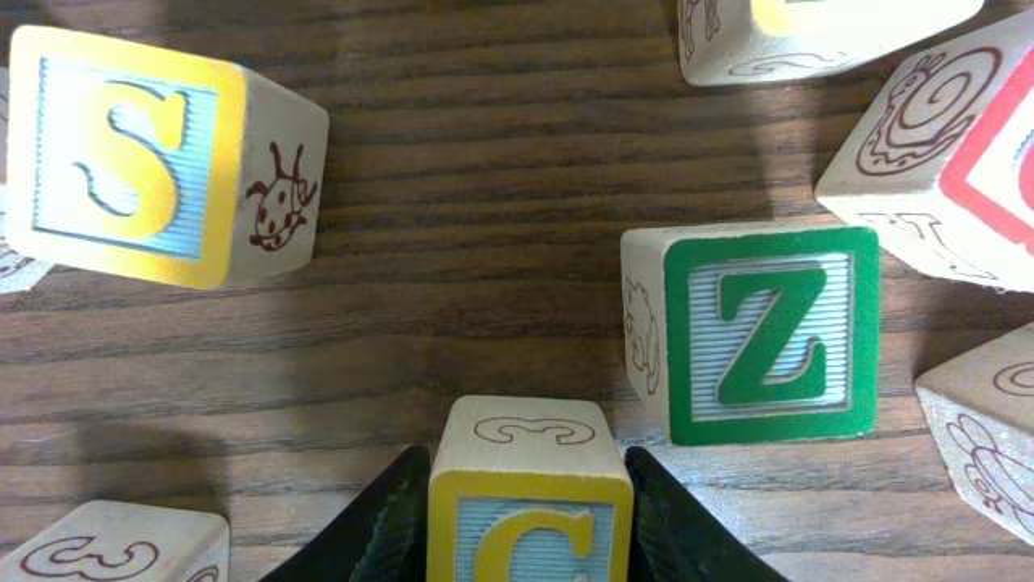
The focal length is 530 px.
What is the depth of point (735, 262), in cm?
7.0
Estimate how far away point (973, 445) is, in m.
0.094
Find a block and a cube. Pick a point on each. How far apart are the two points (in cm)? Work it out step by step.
Block: pixel (170, 146), depth: about 6.7 cm
Cube: pixel (928, 178), depth: about 7.1 cm
Gap in the image plane: about 10.1 cm
Depth gap = 7.1 - 6.7 = 0.4 cm
Straight-line distance = sqrt(gap in the image plane^2 + depth gap^2) = sqrt(10.1^2 + 0.4^2) = 10.1 cm
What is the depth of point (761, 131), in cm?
9.7
